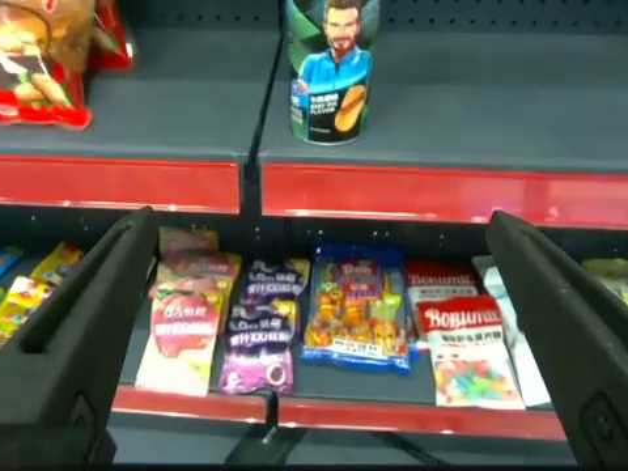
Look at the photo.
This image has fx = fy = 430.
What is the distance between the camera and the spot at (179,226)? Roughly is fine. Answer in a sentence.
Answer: It's roughly 80 centimetres from the lens.
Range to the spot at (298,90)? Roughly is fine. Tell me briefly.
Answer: 32 centimetres or so.
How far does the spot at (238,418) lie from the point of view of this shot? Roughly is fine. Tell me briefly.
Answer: Somewhere near 61 centimetres.
